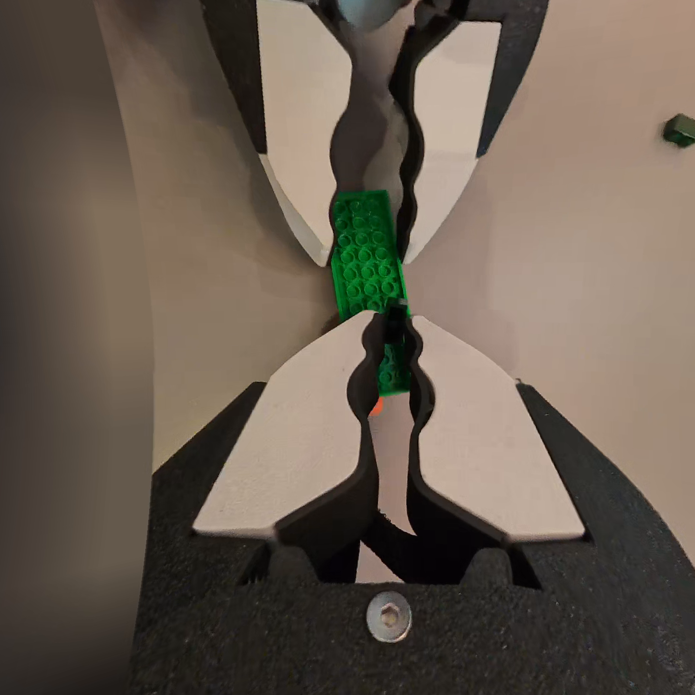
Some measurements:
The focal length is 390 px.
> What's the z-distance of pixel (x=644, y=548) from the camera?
5.6 centimetres
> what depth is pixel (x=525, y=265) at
19.4 centimetres
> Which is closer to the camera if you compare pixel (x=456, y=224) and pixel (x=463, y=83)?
pixel (x=463, y=83)
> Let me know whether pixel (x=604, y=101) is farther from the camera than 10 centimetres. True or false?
true
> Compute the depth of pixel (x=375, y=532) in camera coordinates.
18.8 centimetres
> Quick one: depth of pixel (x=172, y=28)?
18.8 centimetres
